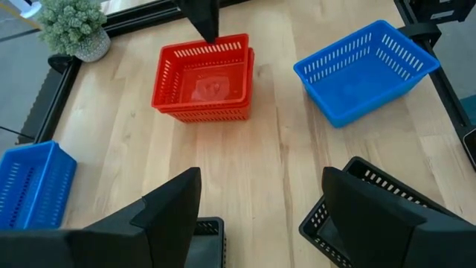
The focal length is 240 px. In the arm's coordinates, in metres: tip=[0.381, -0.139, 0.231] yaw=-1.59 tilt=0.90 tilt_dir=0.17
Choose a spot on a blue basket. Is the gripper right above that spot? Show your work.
Blue basket: at (367, 69)
Spot straight below the gripper: (290, 240)
Offset right in the image: about 0.149 m
Offset up in the image: about 0.248 m
Image right, in the arm's axes = (cos(yaw), sin(yaw)) = (cos(-1.59), sin(-1.59)) = (-0.019, -1.000)
Image up, in the arm's axes = (-sin(yaw), cos(yaw)) = (1.000, -0.019)
Move = offset right * image right + offset up * image up = 0.149 * (-0.019, -1.000) + 0.248 * (1.000, -0.019) = (0.245, -0.154) m
Goal = tip + move = (0.381, -0.139) + (0.245, -0.154) = (0.626, -0.293) m
Distance to move = sqrt(0.245^2 + (-0.154)^2) = 0.289 m
Lined up (within 0.02 m)? 0.289 >= 0.02, so no
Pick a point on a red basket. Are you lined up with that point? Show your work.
Red basket: at (201, 85)
Spot straight below the gripper: (290, 240)
Offset right in the image: about -0.138 m
Offset up in the image: about 0.273 m
Image right, in the arm's axes = (cos(yaw), sin(yaw)) = (cos(-1.59), sin(-1.59)) = (-0.019, -1.000)
Image up, in the arm's axes = (-sin(yaw), cos(yaw)) = (1.000, -0.019)
Move = offset right * image right + offset up * image up = -0.138 * (-0.019, -1.000) + 0.273 * (1.000, -0.019) = (0.276, 0.133) m
Goal = tip + move = (0.381, -0.139) + (0.276, 0.133) = (0.657, -0.006) m
Distance to move = sqrt(0.276^2 + 0.133^2) = 0.306 m
Lined up (within 0.02 m)? 0.306 >= 0.02, so no
